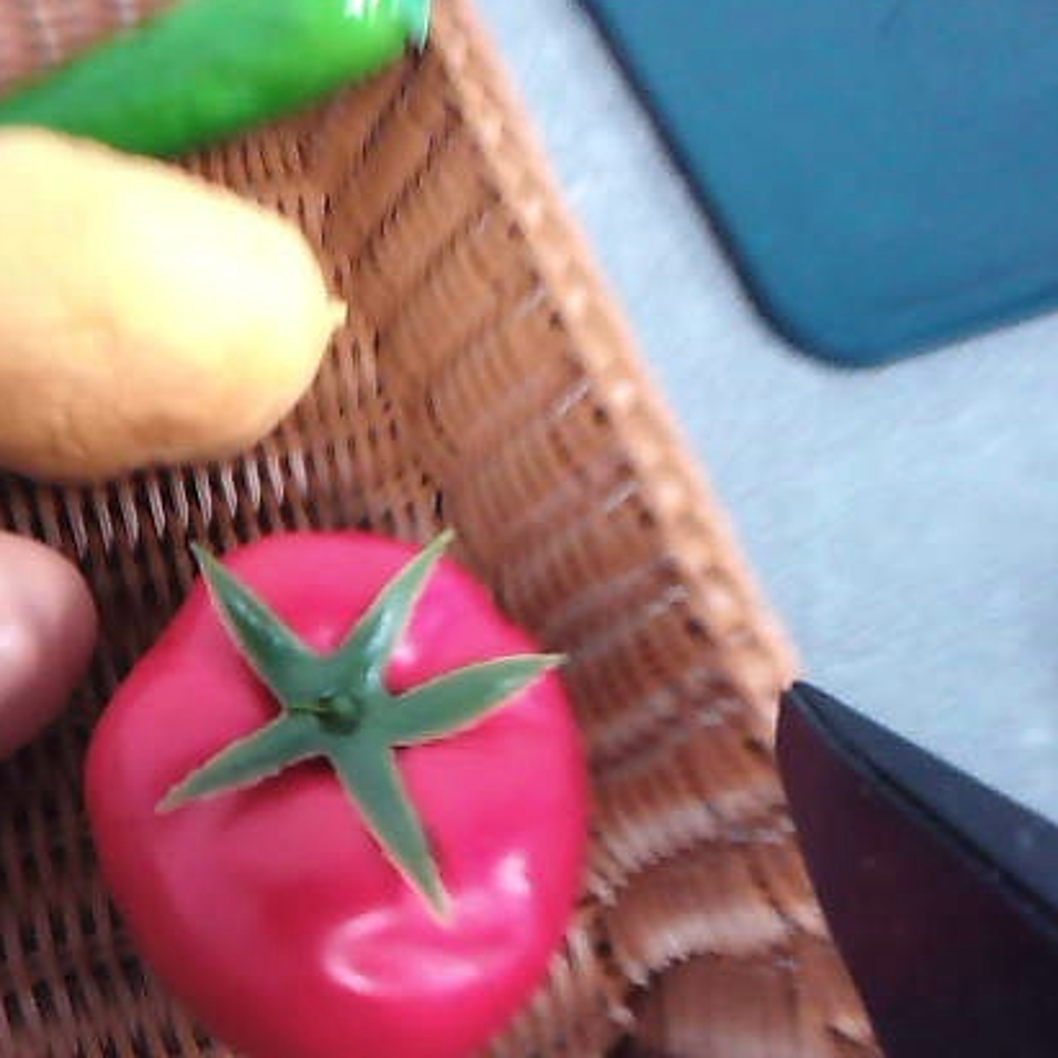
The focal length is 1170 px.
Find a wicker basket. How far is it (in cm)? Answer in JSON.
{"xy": [570, 415], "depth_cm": 22.0}
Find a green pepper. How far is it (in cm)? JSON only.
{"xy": [155, 78], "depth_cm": 24.6}
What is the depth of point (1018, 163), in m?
0.323
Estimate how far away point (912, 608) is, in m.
0.268
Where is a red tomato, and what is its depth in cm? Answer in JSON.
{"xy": [338, 830], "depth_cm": 16.0}
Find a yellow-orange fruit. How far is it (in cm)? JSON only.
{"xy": [68, 299], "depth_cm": 20.4}
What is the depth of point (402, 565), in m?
0.183
